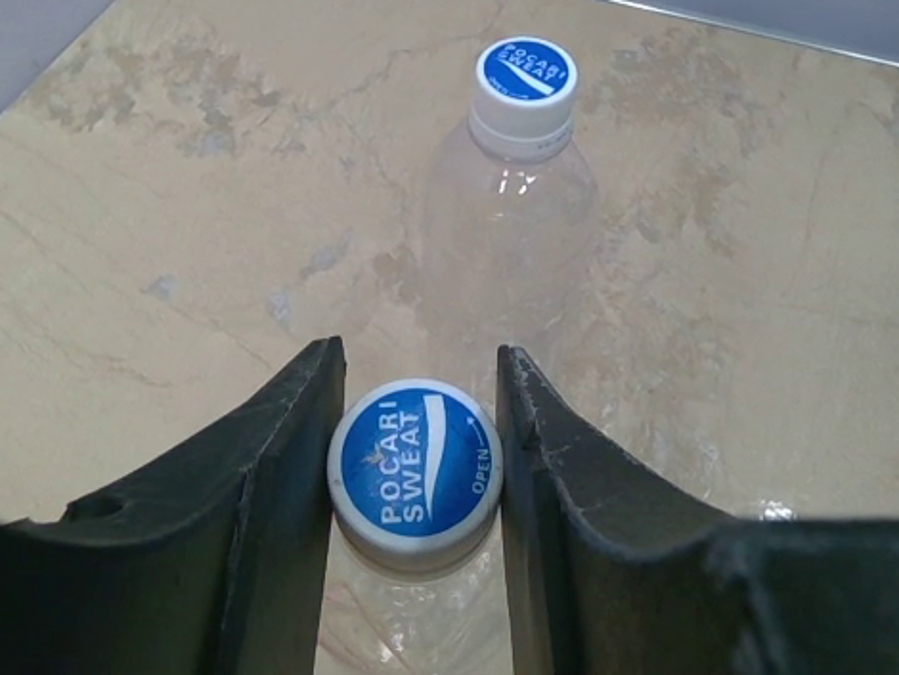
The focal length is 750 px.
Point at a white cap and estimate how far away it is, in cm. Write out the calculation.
Pixel: (523, 100)
Opposite edges: (515, 159), (531, 38)
Size in the image = sqrt((531 - 515)^2 + (159 - 38)^2) = 122 px
Actual size: about 3.6 cm
Distance = focal length * actual size / size in the image = 750 * 3.6 / 122 = 22.1 cm
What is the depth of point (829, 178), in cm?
46.5
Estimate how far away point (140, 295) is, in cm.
41.4
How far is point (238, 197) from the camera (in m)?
0.46
